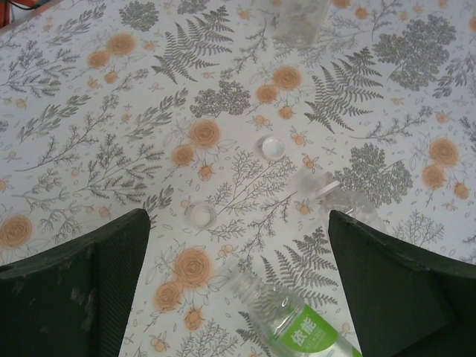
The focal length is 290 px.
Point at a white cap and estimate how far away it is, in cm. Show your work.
Position in the image: (272, 147)
Opposite edges: (272, 136), (272, 161)
Apparent size = 161 - 136 = 25 px
True size: about 3.4 cm
Distance from the camera = focal length * true size / apparent size = 290 * 3.4 / 25 = 39.4 cm
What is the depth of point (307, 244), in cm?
35.4
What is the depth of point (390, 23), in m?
0.455
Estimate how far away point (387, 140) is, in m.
0.396
